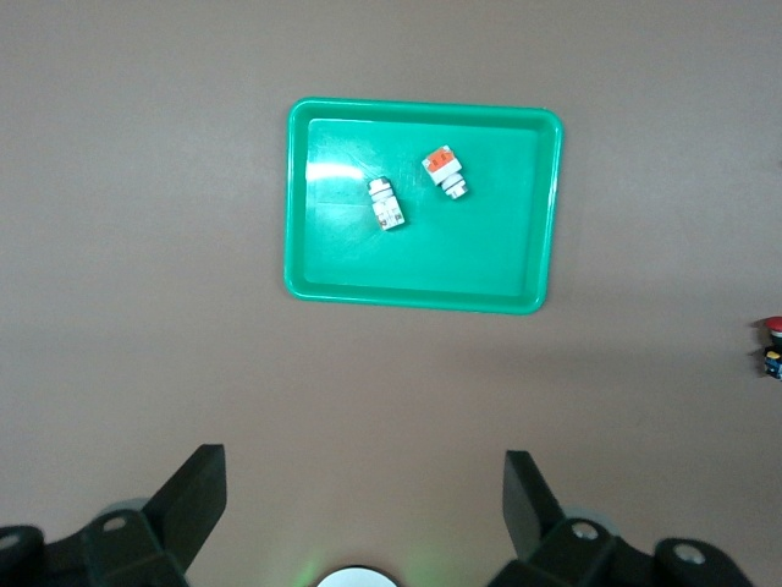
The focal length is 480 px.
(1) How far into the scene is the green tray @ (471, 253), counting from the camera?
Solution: 62.4 cm
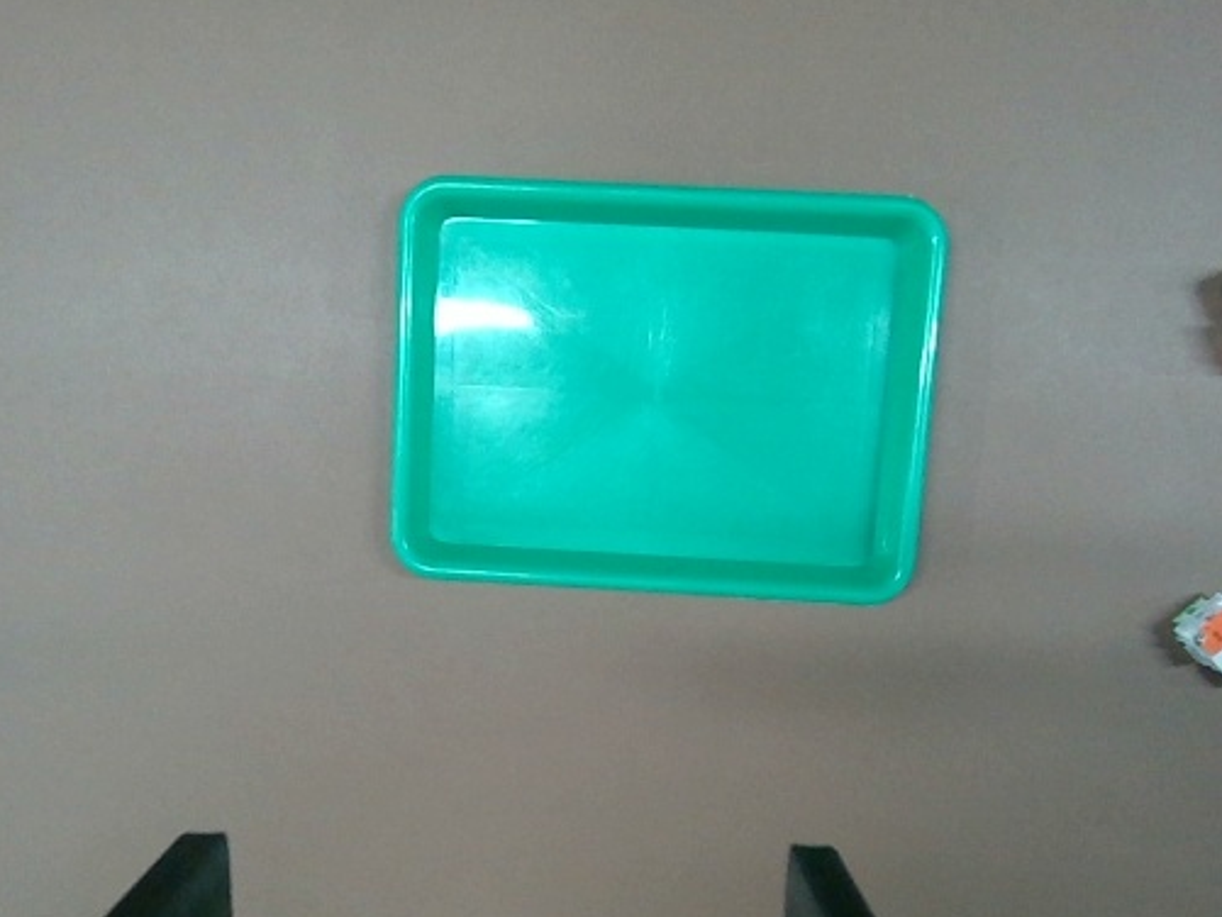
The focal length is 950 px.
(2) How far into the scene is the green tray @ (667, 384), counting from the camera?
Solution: 61.7 cm
